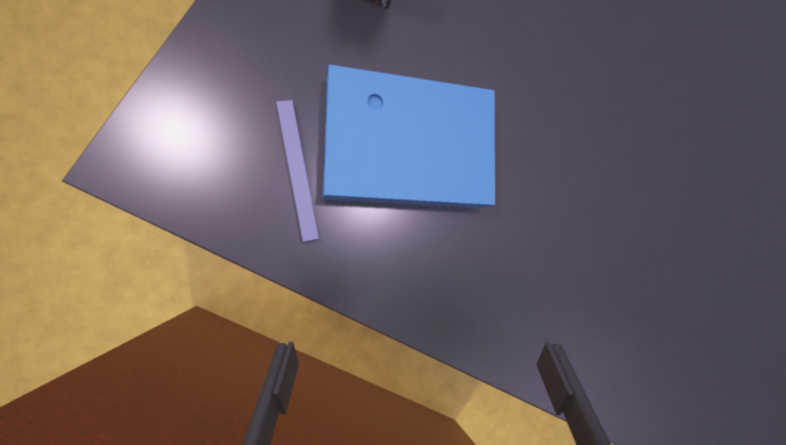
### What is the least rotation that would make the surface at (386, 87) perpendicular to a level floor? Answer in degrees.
90

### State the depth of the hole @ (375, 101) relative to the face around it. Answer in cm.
0.6

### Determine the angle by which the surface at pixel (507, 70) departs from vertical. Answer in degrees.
90

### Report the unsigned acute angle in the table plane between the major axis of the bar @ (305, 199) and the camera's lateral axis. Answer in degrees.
78

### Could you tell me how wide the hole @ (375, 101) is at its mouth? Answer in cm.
1.8

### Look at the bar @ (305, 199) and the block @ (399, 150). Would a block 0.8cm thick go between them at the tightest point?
yes

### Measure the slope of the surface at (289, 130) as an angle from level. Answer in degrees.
0

